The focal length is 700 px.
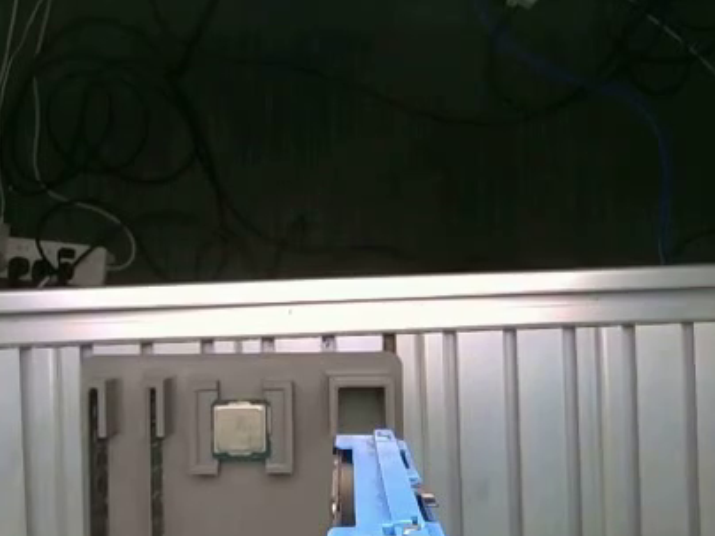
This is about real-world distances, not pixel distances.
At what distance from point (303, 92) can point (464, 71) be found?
0.299 meters

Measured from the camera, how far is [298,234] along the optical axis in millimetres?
1287

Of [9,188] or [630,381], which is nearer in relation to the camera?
[630,381]

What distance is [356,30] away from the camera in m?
1.311

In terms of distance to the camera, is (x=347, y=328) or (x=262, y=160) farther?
(x=262, y=160)

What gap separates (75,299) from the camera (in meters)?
0.450

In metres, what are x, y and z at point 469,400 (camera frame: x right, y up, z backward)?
(0.073, -0.087, -0.454)

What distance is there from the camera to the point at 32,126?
1.288 meters

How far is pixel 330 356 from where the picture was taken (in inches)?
17.51

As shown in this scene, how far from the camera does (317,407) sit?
0.441 m

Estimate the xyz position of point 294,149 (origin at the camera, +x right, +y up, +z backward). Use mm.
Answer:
(-115, 215, -1296)

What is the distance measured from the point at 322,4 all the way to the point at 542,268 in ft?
2.066

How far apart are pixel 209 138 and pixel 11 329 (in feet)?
2.917

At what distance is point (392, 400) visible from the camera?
41.6 centimetres

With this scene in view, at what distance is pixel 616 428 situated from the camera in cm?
45.6

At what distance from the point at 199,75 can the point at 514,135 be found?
1.930 feet

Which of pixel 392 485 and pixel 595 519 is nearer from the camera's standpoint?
pixel 392 485
